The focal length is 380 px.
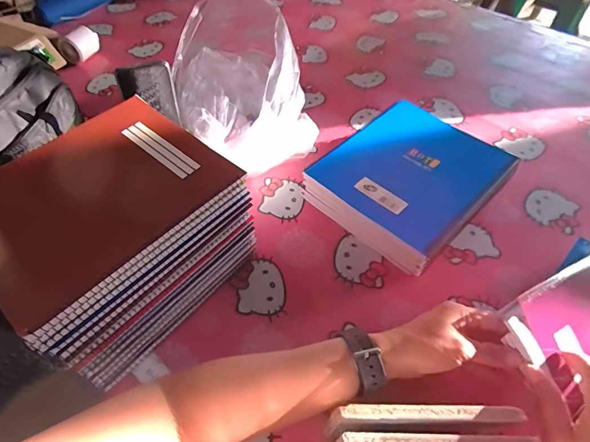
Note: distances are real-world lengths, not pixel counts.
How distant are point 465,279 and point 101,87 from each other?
765mm

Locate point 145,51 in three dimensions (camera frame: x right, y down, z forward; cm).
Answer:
(-35.2, -39.9, 87.0)

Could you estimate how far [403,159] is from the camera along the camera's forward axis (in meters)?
0.581

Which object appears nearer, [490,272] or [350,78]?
[490,272]

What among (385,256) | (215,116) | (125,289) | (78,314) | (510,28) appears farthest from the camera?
(510,28)

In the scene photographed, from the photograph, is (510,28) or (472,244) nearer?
(472,244)

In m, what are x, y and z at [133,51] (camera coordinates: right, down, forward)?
(-0.382, -0.400, 0.869)

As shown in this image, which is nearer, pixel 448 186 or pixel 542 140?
pixel 448 186

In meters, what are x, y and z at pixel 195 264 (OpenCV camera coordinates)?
(-0.113, 0.049, 0.421)

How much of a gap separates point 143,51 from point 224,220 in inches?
26.07

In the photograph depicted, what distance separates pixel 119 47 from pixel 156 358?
2.483 ft

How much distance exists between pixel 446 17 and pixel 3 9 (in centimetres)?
119.7

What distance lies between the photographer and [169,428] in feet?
0.990

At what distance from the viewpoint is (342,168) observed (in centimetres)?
55.7

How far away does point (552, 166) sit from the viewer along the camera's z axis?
67.5 centimetres

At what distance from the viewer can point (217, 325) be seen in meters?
0.467

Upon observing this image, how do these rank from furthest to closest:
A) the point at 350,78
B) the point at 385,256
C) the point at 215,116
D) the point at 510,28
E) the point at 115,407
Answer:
the point at 510,28
the point at 350,78
the point at 215,116
the point at 385,256
the point at 115,407

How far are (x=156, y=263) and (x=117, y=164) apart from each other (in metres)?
0.178

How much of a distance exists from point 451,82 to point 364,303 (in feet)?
1.849

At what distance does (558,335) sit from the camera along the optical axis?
37.9 cm

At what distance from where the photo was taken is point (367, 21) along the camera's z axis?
0.975 m

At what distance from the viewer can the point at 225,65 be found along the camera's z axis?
0.724 m

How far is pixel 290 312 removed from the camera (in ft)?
1.602
